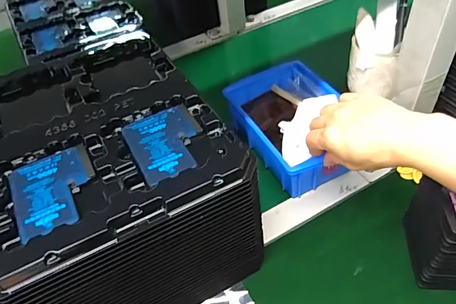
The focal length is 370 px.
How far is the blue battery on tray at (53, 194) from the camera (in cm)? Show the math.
Edge pixels: (13, 209), (94, 175)
Physical size ~ 7.4 cm
Size in pixels = sqrt((94 - 13)**2 + (209 - 175)**2) = 88 px
Distance from the camera = focal length * physical size / size in pixels = 370 * 7.4 / 88 = 31.1 cm
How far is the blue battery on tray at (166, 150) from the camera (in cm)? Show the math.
Edge pixels: (133, 159), (200, 127)
Physical size ~ 6.7 cm
Size in pixels = sqrt((200 - 133)**2 + (159 - 127)**2) = 74 px
Distance from the camera = focal length * physical size / size in pixels = 370 * 6.7 / 74 = 33.5 cm
